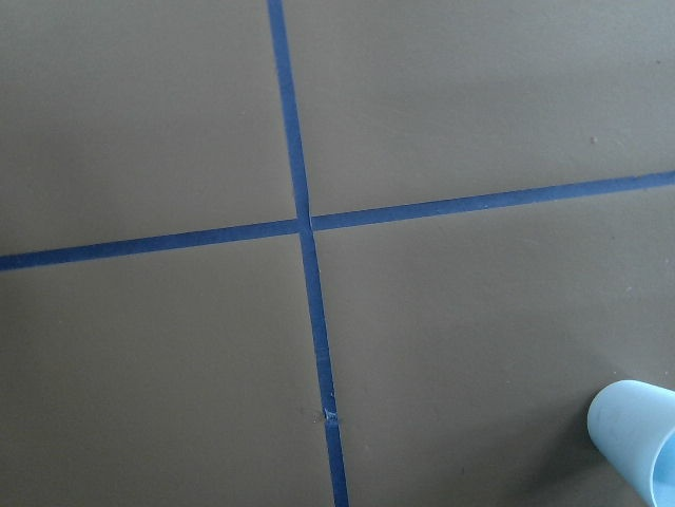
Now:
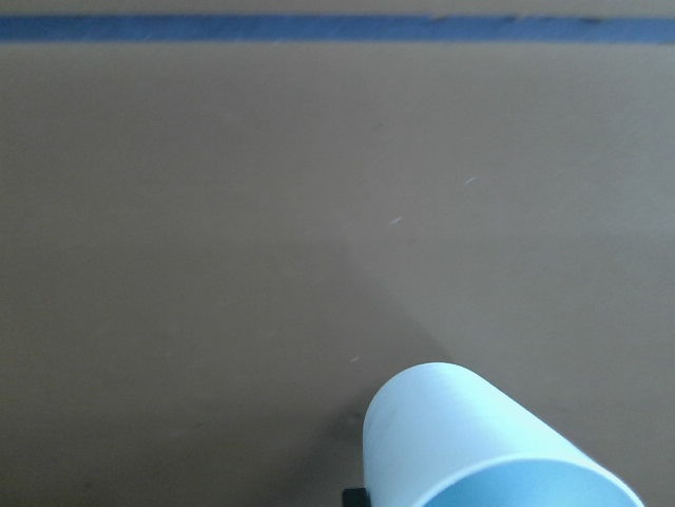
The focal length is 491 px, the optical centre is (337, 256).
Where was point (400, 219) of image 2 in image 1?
[629, 288]
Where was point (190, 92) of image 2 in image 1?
[510, 232]
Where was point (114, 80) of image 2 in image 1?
[469, 231]
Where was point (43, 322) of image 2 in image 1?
[433, 375]
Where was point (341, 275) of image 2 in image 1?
[600, 325]
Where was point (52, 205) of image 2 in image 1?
[437, 305]
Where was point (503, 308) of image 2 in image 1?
out of view
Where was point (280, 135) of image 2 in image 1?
[560, 250]
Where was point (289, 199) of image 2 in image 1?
[568, 285]
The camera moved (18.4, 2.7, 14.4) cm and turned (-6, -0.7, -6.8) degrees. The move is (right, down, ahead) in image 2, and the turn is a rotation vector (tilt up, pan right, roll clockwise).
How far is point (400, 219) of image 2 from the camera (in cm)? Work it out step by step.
Match in image 1: (629, 288)
Lens distortion: small
With the camera's turn undone = (629, 288) rotated by (6, 0.7, 6.8) degrees = (633, 271)
Disparity in x = 633 - 400 = 233 px
Pixels from centre = 633 - 337 = 296 px
Depth = (focal length * move right - pixels from centre * move ahead) / disparity = (491 * 18.4 - 296 * 14.4) / 233 = (9034.4 - 4262.4) / 233 = 4772 / 233 = 20.5 cm
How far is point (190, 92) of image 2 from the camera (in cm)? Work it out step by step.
Match in image 1: (510, 232)
Lens distortion: small
With the camera's turn undone = (510, 232) rotated by (6, 0.7, 6.8) degrees = (523, 201)
Disparity in x = 523 - 190 = 333 px
Pixels from centre = 523 - 337 = 186 px
Depth = (focal length * move right - pixels from centre * move ahead) / disparity = (491 * 18.4 - 186 * 14.4) / 333 = (9034.4 - 2678.4) / 333 = 6356 / 333 = 19.1 cm
